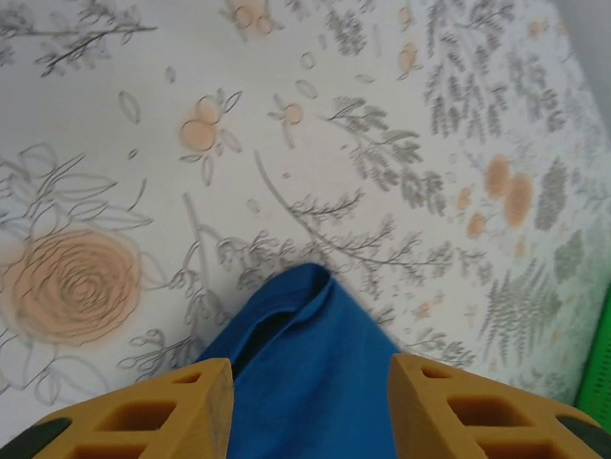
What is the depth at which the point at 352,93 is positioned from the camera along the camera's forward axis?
0.180 meters

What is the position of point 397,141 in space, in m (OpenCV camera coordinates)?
(0.048, -0.046, 0.204)

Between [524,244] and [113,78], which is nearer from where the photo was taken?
[113,78]

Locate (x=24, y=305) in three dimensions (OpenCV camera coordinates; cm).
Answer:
(-8.6, 2.3, 11.9)

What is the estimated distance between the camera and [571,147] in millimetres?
336

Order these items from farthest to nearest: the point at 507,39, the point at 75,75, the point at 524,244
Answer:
the point at 524,244 → the point at 507,39 → the point at 75,75

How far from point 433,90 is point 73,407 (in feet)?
0.695

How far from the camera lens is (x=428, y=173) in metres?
0.224

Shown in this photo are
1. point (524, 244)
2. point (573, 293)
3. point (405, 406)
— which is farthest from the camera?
point (573, 293)

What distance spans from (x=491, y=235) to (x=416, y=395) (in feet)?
0.787

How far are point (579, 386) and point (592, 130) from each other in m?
0.324

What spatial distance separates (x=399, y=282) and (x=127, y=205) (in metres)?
0.155

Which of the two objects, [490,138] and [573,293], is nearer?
[490,138]

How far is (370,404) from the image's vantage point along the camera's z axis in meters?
0.211

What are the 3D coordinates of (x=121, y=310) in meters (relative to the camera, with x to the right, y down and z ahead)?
(-0.065, 0.029, 0.137)

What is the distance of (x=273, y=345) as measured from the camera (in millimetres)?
168

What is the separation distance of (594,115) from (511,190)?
14.7 cm

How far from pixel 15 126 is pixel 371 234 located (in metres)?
0.155

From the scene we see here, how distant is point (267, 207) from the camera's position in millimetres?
165

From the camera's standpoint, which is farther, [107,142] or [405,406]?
[107,142]

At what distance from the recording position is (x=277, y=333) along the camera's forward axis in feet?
0.534

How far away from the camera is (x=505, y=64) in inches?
9.88

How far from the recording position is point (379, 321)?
0.224 meters
